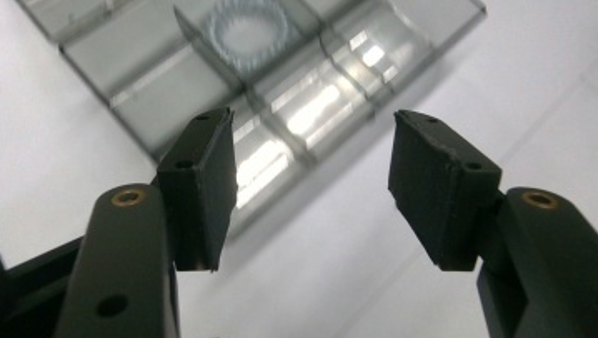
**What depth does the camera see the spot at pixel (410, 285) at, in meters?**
0.197 m

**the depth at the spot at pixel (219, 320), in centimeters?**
18.4 cm

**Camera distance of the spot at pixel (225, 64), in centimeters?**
22.0 cm

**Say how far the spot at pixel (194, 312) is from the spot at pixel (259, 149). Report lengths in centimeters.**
9.4 cm

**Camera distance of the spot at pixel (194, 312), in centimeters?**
18.4 cm

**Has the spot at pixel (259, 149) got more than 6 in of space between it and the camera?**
Yes

